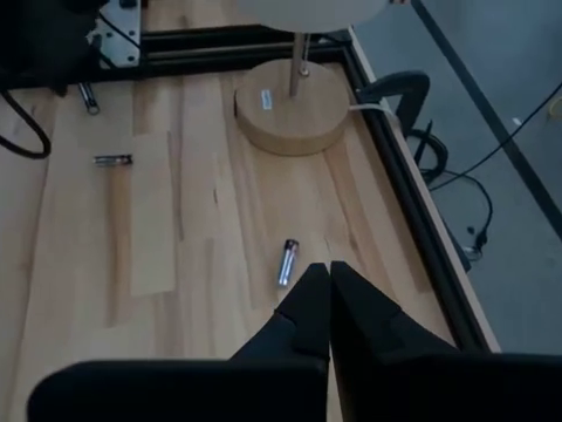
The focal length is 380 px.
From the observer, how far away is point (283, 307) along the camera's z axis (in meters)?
0.08

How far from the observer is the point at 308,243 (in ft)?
1.31

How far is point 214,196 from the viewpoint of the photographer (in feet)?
1.39

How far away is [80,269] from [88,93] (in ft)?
0.78

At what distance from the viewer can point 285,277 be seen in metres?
0.37

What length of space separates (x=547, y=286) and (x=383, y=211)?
1.19 metres

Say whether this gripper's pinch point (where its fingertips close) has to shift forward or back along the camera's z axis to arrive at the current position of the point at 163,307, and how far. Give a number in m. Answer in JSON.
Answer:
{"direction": "forward", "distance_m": 0.247}

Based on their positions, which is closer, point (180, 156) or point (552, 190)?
point (180, 156)

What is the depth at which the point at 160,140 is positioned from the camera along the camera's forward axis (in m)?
0.46

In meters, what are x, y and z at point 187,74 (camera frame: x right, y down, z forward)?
(-0.127, -0.186, 0.523)

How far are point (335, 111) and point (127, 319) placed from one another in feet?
1.04

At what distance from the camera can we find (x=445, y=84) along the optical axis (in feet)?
5.92

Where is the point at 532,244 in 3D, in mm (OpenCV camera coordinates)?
(905, 121, 1369)

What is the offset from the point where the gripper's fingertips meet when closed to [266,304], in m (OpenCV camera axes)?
(-0.025, 0.070, 0.255)

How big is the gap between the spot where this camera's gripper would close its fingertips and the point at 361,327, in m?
0.04

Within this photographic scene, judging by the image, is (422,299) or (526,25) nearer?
(422,299)

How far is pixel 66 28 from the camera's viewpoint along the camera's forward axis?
0.991ft

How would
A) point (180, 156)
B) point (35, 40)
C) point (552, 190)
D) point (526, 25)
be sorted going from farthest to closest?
1. point (526, 25)
2. point (552, 190)
3. point (180, 156)
4. point (35, 40)

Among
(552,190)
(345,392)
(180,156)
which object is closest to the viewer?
(345,392)

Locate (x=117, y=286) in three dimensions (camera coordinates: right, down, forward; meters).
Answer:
(-0.156, 0.072, 0.365)

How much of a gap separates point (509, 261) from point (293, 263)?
123.7 centimetres

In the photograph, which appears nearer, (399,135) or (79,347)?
(79,347)

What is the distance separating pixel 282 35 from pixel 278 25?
0.851 ft

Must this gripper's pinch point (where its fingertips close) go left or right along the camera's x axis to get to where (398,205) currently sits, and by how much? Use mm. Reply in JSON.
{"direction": "right", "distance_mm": 122}

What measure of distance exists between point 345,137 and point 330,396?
0.976 ft

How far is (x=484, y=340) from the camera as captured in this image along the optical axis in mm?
341

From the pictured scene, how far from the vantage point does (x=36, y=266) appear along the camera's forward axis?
370 mm
